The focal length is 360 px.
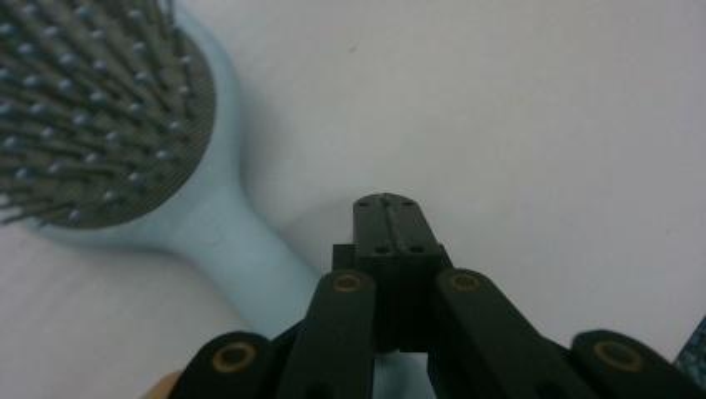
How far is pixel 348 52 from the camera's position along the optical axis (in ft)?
0.505

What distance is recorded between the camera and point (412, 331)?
0.266 feet

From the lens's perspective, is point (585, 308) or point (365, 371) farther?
point (585, 308)

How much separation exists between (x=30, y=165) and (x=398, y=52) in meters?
0.136

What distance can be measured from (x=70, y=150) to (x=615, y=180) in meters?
0.205

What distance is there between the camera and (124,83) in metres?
0.105

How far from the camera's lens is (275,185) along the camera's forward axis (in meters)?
0.144

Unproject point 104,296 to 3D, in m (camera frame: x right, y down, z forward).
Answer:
(-0.089, 0.035, 0.128)

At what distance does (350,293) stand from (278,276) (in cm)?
4.3

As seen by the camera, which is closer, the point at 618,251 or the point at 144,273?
the point at 144,273

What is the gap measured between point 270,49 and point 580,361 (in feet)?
0.483

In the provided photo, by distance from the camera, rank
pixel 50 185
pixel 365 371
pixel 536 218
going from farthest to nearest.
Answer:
pixel 536 218, pixel 50 185, pixel 365 371

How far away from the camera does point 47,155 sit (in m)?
0.103

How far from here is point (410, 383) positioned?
0.306ft

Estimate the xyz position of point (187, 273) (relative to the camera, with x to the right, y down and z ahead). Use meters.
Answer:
(-0.061, 0.027, 0.132)

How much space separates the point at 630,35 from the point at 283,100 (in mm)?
166

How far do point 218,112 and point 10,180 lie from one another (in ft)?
0.199

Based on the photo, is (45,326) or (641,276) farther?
(641,276)

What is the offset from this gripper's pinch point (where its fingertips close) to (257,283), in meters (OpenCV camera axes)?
(-0.037, 0.017, -0.009)

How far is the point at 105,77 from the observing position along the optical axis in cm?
10.4

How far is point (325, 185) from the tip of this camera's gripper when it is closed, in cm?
4.1

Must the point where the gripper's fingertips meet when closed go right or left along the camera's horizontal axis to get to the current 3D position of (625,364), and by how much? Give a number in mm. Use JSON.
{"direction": "right", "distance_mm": 31}

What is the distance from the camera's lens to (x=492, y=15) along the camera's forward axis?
6.47 inches

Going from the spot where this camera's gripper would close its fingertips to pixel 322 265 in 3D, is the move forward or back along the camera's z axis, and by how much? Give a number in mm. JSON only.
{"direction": "forward", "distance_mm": 29}

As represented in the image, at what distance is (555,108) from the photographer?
161 mm

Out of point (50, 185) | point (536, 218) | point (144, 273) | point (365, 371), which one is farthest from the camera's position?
point (536, 218)

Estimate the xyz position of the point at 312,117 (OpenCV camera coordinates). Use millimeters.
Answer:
(-17, -34, 149)
